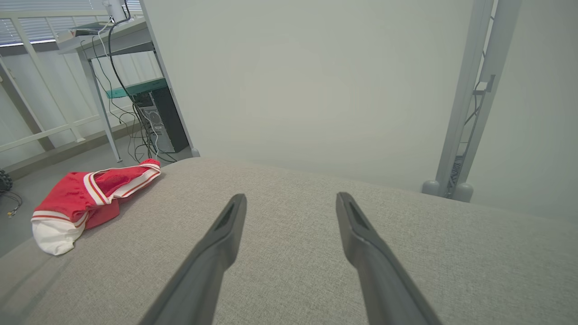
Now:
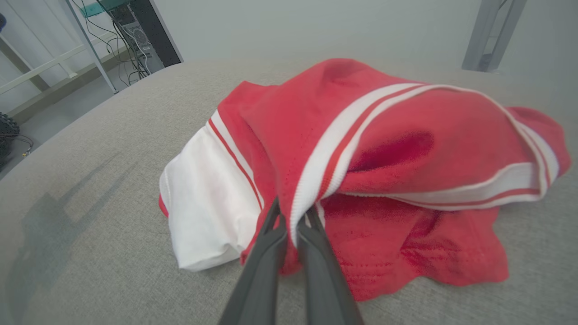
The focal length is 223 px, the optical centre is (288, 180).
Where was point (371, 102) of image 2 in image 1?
hidden
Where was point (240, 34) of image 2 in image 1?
[247, 133]
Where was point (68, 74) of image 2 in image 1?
[76, 139]
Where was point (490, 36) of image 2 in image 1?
[455, 159]
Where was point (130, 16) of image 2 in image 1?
[149, 101]
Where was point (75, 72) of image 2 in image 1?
[83, 137]
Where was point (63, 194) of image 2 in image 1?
[73, 298]
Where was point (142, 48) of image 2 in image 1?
[154, 126]
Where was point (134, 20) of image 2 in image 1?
[152, 105]
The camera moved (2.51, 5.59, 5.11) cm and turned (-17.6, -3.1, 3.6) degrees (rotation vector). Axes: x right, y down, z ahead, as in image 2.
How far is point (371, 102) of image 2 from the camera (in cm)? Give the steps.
Same point in image 1: hidden, so can't triangulate
Depth by eye: about 10.5 cm
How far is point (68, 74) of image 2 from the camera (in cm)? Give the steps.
Same point in image 1: (76, 139)
Lens distortion: too large to triangulate
Depth by eye: about 172.0 cm
